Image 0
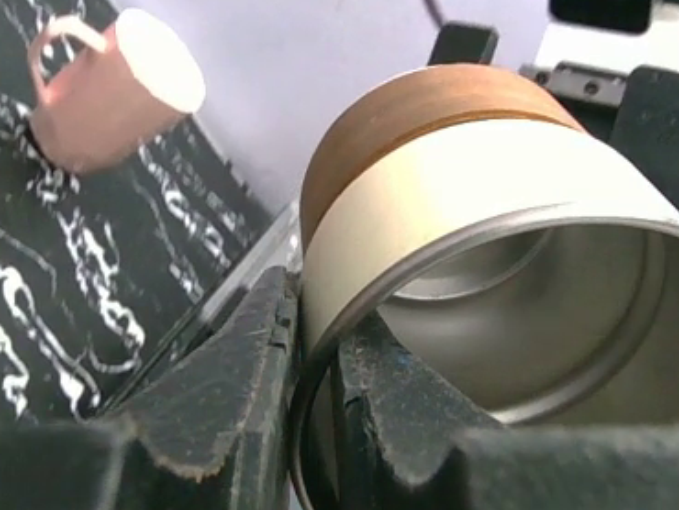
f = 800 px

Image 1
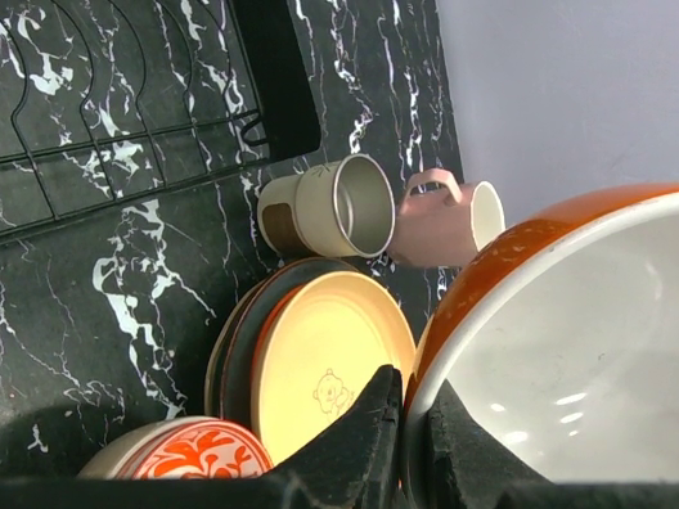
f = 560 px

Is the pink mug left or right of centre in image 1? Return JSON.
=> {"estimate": "right"}
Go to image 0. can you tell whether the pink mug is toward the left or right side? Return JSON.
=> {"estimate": "left"}
